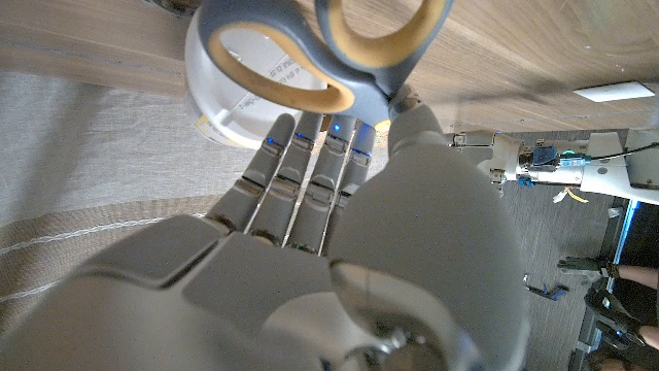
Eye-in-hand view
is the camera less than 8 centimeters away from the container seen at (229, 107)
No
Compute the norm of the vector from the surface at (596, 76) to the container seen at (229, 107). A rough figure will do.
Around 42 centimeters
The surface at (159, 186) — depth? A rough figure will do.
Around 63 centimeters
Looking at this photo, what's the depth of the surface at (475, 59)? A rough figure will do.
Around 25 centimeters
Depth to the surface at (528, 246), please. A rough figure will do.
Around 171 centimeters
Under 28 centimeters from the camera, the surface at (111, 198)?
No
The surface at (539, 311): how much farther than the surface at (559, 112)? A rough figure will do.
Around 119 centimeters
